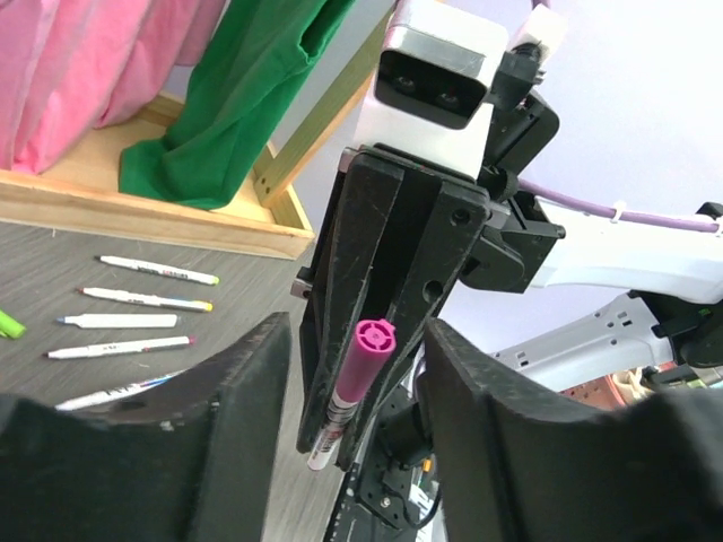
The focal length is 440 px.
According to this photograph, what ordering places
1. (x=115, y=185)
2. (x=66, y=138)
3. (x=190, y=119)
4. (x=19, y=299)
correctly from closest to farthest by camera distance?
1. (x=19, y=299)
2. (x=66, y=138)
3. (x=115, y=185)
4. (x=190, y=119)

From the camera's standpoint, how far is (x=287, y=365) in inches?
4.67

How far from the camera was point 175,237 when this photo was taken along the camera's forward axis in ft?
1.699

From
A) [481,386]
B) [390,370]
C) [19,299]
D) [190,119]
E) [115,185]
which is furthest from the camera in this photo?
[190,119]

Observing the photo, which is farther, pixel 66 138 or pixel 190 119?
pixel 190 119

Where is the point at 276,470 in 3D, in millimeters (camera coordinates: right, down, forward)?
(-20, 47, 105)

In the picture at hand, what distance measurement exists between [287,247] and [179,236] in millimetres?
163

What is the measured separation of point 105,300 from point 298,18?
0.314 metres

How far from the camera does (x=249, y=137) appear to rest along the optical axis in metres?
0.471

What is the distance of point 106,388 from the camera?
0.375 meters

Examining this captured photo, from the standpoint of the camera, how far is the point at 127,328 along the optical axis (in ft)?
1.374

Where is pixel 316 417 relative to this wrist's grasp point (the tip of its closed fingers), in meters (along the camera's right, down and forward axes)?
(-0.015, 0.039, 0.023)

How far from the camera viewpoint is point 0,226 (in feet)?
1.302

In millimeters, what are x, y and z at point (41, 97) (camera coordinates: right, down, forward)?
(-275, -150, 376)

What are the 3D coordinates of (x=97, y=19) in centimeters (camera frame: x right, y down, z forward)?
(-22.7, -21.8, 37.6)

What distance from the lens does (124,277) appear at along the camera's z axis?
453mm

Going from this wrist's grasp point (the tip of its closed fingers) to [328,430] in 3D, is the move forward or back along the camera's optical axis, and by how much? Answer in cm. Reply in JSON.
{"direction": "forward", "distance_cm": 2.3}

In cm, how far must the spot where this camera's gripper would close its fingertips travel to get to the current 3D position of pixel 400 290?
4.1

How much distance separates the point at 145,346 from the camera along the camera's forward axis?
1.365 feet

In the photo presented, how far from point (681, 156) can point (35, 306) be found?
767 millimetres

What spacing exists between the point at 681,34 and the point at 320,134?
0.468 m

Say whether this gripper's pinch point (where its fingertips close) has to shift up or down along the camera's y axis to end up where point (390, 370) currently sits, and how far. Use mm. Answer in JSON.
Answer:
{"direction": "down", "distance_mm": 23}

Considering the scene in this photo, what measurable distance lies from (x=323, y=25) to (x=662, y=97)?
1.538 feet

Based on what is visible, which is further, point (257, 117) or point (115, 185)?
point (115, 185)

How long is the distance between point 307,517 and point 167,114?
1.809 feet

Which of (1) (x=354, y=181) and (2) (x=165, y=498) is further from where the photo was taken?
(1) (x=354, y=181)

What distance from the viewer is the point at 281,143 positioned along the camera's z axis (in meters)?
0.731
